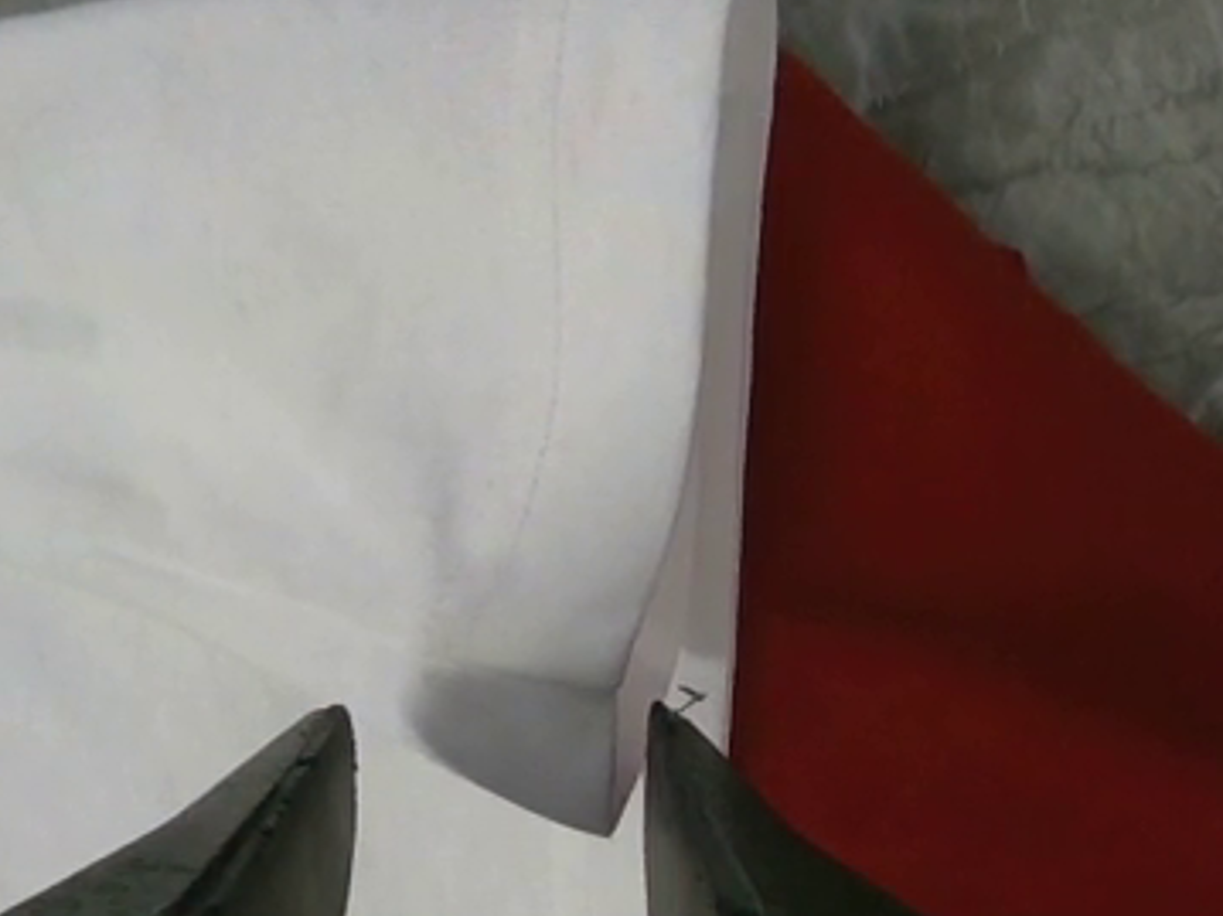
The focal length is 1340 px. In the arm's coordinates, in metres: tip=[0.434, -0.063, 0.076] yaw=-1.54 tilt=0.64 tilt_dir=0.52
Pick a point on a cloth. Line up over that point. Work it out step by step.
Cloth: at (100, 389)
Spot straight below the gripper: (513, 726)
Gap right in the picture ≈ -0.075 m
Gap up in the picture ≈ 0.029 m
Picture right, in the arm's axes = (cos(yaw), sin(yaw)) = (cos(-1.54), sin(-1.54)) = (0.031, -1.000)
Picture up, in the arm's axes = (-sin(yaw), cos(yaw)) = (1.000, 0.031)
Move = gap right × picture right + gap up × picture up = -0.075 × (0.031, -1.000) + 0.029 × (1.000, 0.031) = (0.027, 0.076) m
Target = tip + move = (0.434, -0.063) + (0.027, 0.076) = (0.461, 0.013) m
Distance to move = √(0.027² + 0.076²) = 0.081 m
Lined up before moving (within 0.02 m)? 0.081 ≥ 0.02, so no
